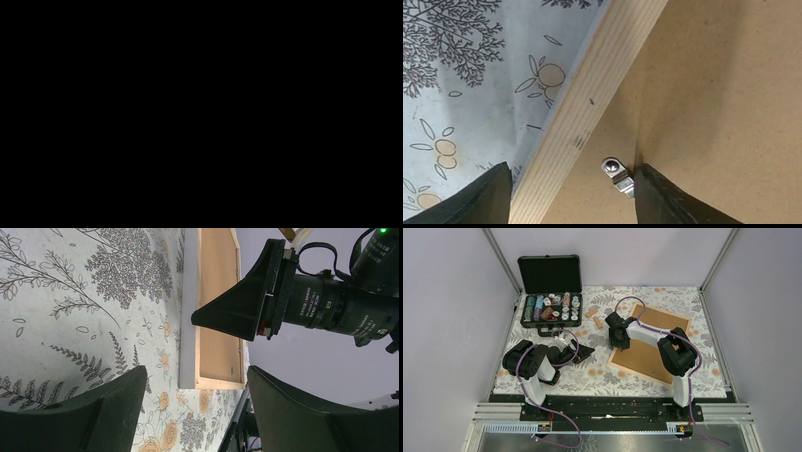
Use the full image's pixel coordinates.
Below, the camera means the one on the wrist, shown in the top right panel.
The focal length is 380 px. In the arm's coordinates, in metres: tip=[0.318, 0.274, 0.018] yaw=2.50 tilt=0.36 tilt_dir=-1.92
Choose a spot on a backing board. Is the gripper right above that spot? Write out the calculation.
Backing board: at (793, 69)
Where the gripper would land: (571, 172)
Error right in the image ≈ 0.074 m
Error up in the image ≈ 0.044 m
Image right, in the arm's axes = (cos(yaw), sin(yaw)) = (cos(2.50), sin(2.50)) = (-0.801, 0.598)
Image up, in the arm's axes = (-sin(yaw), cos(yaw)) = (-0.598, -0.801)
Move = error right × image right + error up × image up = 0.074 × (-0.801, 0.598) + 0.044 × (-0.598, -0.801) = (-0.086, 0.009) m
Goal = tip + move = (0.318, 0.274) + (-0.086, 0.009) = (0.232, 0.283) m
Distance to move = √((-0.086)² + 0.009²) = 0.086 m
Lined up (within 0.02 m)? 0.086 ≥ 0.02, so no
